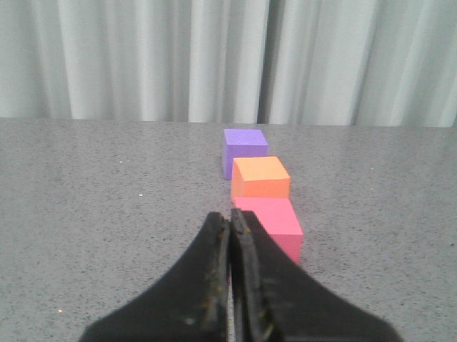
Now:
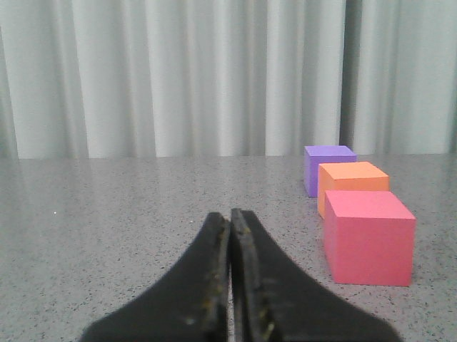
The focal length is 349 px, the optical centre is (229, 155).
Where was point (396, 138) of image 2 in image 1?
[308, 109]
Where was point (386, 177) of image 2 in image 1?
[288, 177]
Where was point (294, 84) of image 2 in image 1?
[219, 52]
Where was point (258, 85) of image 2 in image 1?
[182, 50]
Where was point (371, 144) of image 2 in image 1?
[286, 114]
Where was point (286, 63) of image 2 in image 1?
[211, 30]
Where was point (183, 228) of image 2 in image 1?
[102, 221]
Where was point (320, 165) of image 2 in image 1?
[234, 160]
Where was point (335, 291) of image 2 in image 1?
hidden
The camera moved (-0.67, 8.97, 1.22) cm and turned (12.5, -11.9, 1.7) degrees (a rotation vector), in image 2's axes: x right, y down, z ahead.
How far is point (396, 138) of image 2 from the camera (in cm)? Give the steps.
Same point in image 1: (308, 109)
Lens distortion: small
Without the rotation = (308, 109) rotated by (-12.5, 11.9, -1.7) degrees = (388, 182)
Disparity in y = 182 - 138 = 44 px
Pixels from centre = 182 - 155 = 27 px
Depth = (focal length * move down - pixels from centre * move ahead) / disparity = (349 * 8.97 - 27 * 1.22) / 44 = (3130.53 - 32.94) / 44 = 3097.59 / 44 = 70.4 cm
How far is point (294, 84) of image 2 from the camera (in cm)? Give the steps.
Same point in image 1: (219, 52)
Lens distortion: small
Without the rotation = (219, 52) rotated by (-12.5, 11.9, -1.7) degrees = (290, 130)
Disparity in y = 130 - 84 = 46 px
Pixels from centre = 130 - 155 = -25 px
Depth = (focal length * move down - pixels from centre * move ahead) / disparity = (349 * 8.97 - (-25) * 1.22) / 46 = (3130.53 - (-30.5)) / 46 = 3161.03 / 46 = 68.7 cm
